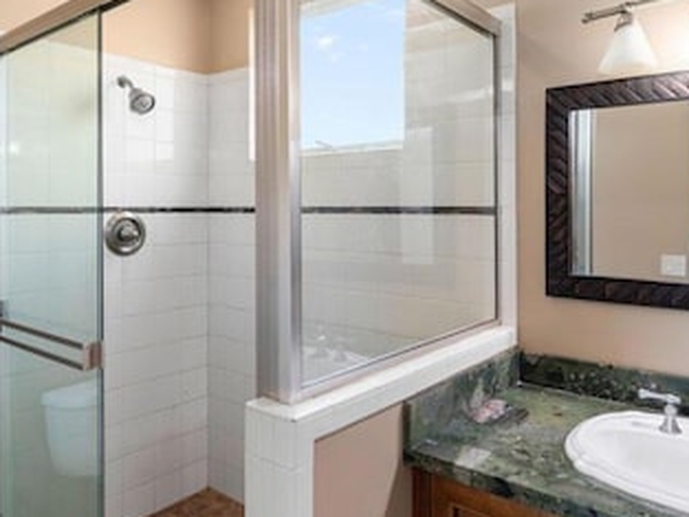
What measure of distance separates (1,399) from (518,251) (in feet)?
6.14

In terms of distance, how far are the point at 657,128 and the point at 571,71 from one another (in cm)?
30

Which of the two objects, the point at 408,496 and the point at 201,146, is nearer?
the point at 408,496

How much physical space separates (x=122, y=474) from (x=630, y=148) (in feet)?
7.64

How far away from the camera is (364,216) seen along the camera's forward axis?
1.73 metres

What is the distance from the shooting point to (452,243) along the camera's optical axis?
1886 millimetres

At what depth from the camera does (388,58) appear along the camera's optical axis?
1.76m

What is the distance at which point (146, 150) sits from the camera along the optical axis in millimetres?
2558

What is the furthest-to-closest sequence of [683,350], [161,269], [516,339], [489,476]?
[161,269], [516,339], [683,350], [489,476]

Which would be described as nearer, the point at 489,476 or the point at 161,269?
the point at 489,476

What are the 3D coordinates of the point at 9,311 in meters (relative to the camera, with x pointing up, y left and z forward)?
(-0.17, 1.16, 2.07)

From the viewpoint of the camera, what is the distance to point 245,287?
8.66 feet

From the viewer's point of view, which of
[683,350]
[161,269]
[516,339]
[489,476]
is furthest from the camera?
[161,269]

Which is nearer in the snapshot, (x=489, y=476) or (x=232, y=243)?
(x=489, y=476)

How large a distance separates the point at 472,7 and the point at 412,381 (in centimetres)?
112

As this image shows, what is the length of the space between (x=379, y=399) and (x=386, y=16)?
108 centimetres

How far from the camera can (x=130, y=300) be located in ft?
8.36

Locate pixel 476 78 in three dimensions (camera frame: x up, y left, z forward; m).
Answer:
(0.59, -0.43, 1.84)

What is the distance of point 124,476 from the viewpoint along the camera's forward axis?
8.45 feet

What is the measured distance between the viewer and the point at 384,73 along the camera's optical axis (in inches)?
69.4

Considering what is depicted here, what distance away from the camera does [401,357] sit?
154 cm

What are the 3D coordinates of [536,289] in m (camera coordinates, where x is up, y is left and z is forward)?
(-0.09, -0.61, 1.86)

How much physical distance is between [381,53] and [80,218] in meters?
1.07
